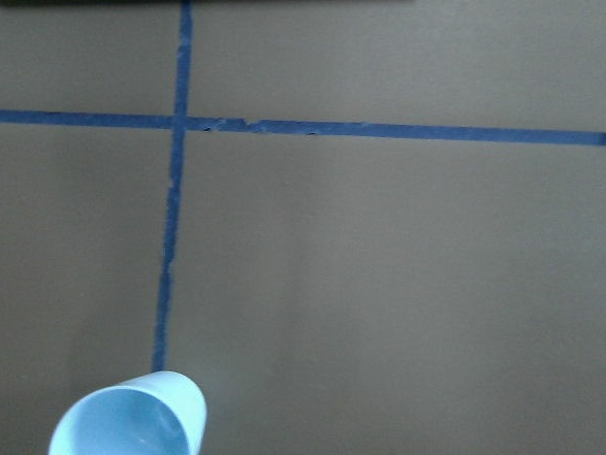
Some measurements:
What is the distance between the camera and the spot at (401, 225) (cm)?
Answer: 34.0
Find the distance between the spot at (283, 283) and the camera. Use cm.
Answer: 33.8
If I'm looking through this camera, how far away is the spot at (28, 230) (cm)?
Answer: 34.1
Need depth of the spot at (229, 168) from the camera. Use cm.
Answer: 34.4
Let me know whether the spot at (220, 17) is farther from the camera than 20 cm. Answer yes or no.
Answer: Yes
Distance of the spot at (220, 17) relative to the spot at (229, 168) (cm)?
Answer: 11.4
